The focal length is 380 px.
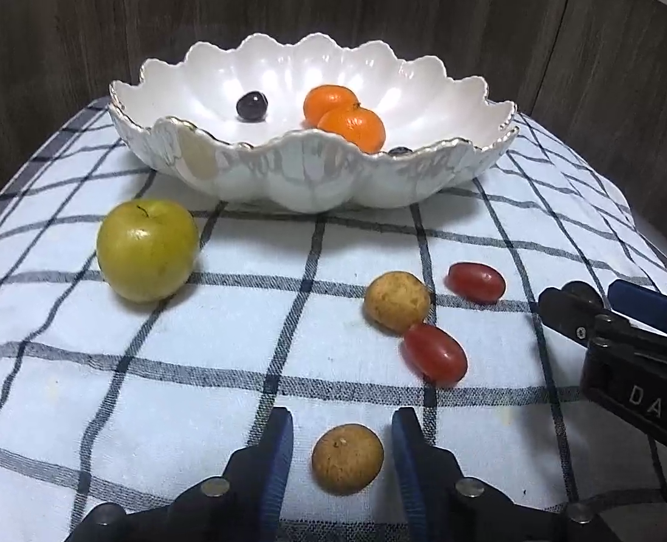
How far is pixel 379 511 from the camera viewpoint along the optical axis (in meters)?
0.104

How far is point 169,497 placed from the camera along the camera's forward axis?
0.100 meters

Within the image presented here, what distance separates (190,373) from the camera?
13.6 centimetres

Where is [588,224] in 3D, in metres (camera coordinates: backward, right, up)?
(-0.248, 0.202, 0.045)

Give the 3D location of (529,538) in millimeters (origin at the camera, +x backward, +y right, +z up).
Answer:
(-54, 41, -53)

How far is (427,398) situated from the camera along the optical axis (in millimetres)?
137

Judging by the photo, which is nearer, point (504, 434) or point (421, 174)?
point (504, 434)

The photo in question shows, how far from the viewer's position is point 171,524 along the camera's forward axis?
0.057 meters

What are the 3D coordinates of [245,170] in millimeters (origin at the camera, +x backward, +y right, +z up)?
(-159, -39, 45)

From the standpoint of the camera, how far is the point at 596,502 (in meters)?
0.102

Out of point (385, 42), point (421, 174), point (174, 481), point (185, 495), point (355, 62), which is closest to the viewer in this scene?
point (185, 495)

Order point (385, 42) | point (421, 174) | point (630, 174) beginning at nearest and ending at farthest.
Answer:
point (421, 174) → point (630, 174) → point (385, 42)

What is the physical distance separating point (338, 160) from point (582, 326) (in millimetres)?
122

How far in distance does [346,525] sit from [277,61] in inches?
14.82

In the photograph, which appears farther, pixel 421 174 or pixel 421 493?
pixel 421 174

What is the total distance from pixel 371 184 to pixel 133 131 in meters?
0.126

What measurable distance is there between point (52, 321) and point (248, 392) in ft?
0.361

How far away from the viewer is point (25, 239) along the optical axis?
0.612 ft

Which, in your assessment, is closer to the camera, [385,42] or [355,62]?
[355,62]

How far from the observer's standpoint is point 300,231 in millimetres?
207

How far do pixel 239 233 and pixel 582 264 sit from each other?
0.218 metres

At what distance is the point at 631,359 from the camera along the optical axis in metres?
0.081

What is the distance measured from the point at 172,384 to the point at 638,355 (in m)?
0.163
